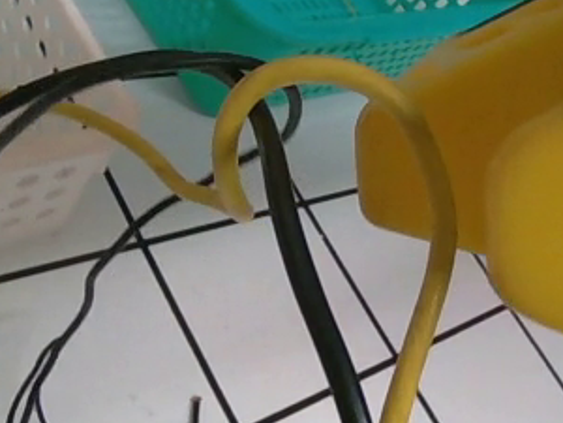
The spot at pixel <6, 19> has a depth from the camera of 35 centimeters.
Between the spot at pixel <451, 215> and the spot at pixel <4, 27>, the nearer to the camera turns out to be the spot at pixel <451, 215>.
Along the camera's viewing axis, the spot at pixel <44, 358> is 31 centimeters out.
